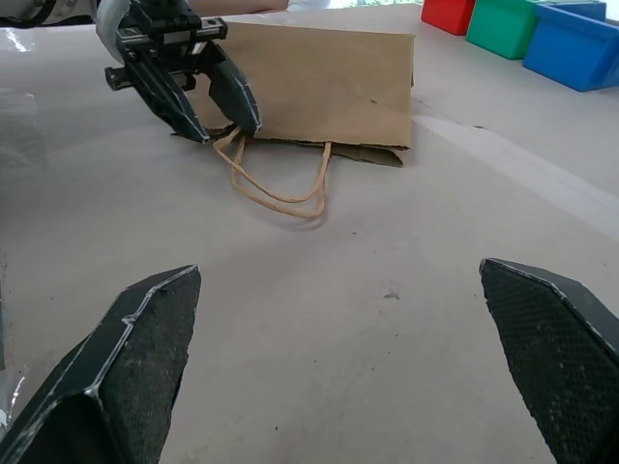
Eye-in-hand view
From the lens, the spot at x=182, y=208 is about 237 mm away.
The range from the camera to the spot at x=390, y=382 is 163 mm.
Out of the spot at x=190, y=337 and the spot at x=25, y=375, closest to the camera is the spot at x=190, y=337.
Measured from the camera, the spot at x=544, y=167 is 310 mm away.
